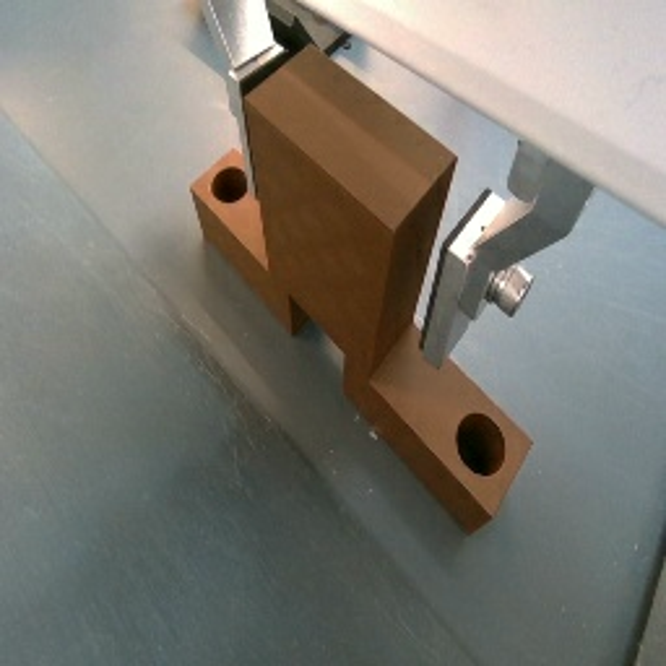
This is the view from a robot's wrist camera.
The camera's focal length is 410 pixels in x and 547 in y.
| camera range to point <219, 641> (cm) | 10.5 |
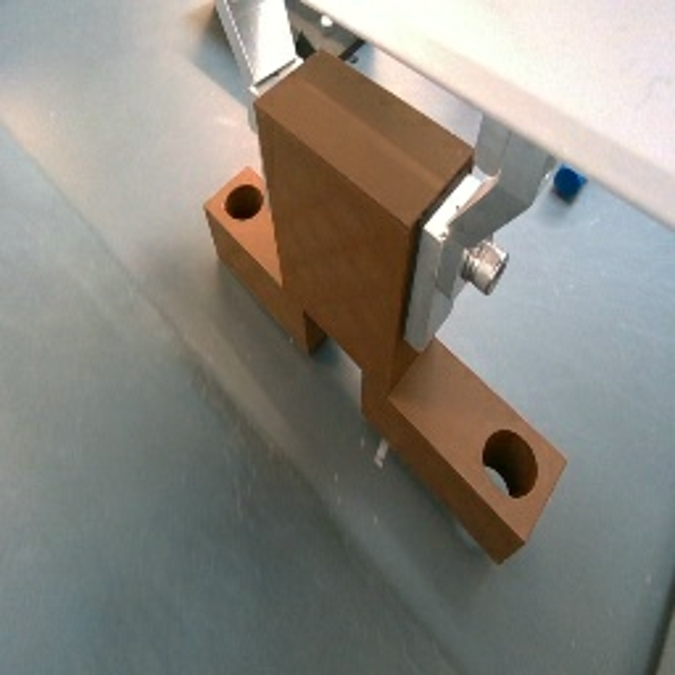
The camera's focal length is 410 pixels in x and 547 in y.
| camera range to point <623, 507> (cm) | 18.1 |
